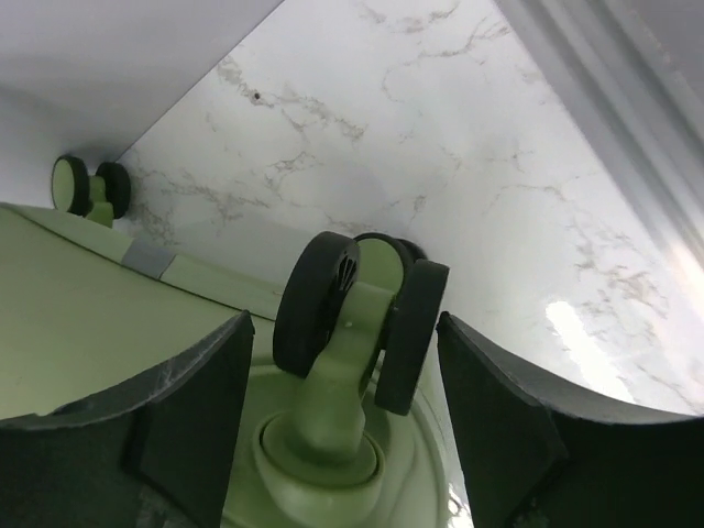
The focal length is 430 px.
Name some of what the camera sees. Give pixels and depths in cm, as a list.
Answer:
- wheel [329,296]: 14.1 cm

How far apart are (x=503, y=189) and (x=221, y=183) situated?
0.235 m

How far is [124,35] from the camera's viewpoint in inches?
11.76

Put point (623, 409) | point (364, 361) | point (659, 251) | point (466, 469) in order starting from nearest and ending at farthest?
point (623, 409) → point (466, 469) → point (364, 361) → point (659, 251)

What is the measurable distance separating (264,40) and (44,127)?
189 millimetres

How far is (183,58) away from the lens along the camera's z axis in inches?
13.69

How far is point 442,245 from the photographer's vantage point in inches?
12.37

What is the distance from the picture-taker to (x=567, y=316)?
0.945 feet

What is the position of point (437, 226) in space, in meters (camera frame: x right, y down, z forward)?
(0.064, -0.028, 0.315)

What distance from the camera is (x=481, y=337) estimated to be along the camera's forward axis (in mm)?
121

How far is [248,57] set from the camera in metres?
0.361

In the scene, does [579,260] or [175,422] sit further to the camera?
[579,260]

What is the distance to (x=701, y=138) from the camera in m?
0.266

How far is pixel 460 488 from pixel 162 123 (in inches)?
15.83

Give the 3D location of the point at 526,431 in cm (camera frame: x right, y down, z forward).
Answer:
(3.1, 3.0, 7.6)

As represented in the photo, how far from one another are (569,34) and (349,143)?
167 mm

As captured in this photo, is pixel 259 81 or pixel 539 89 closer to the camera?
pixel 539 89

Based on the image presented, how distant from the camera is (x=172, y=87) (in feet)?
1.214
